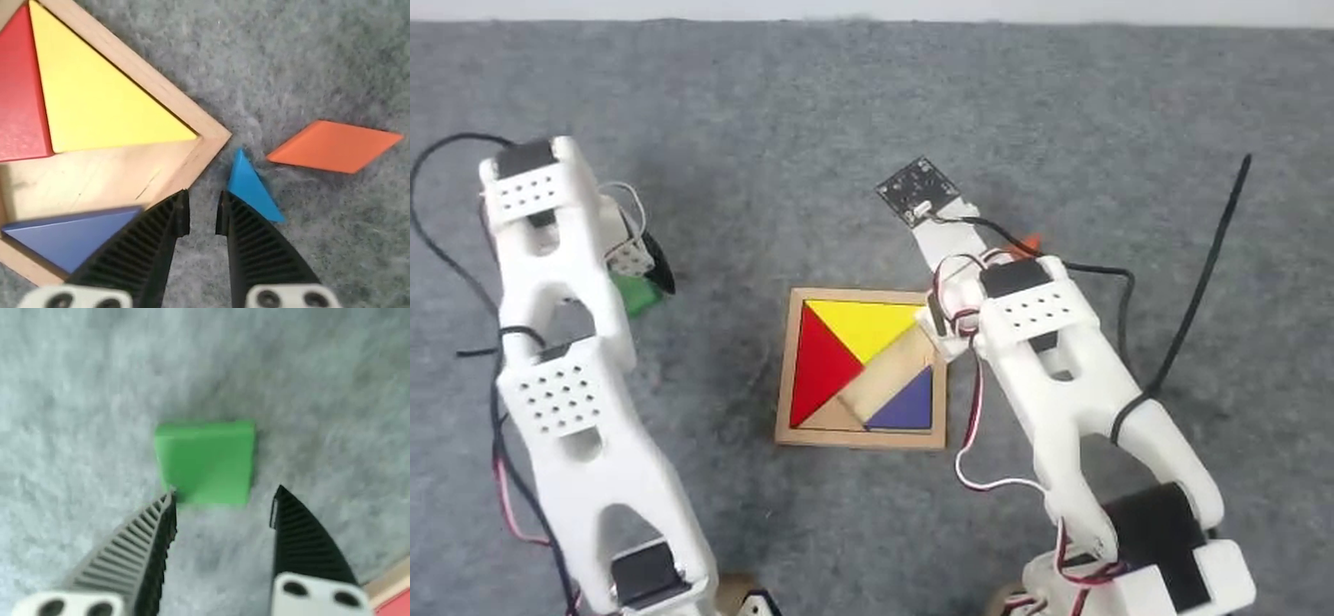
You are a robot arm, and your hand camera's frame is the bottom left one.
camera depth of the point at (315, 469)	12 cm.
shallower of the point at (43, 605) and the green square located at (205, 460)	The point at (43, 605).
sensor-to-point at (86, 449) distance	11 cm.
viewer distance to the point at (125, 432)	11 cm.
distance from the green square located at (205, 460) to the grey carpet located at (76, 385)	5 cm.
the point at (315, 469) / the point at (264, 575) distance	7 cm.
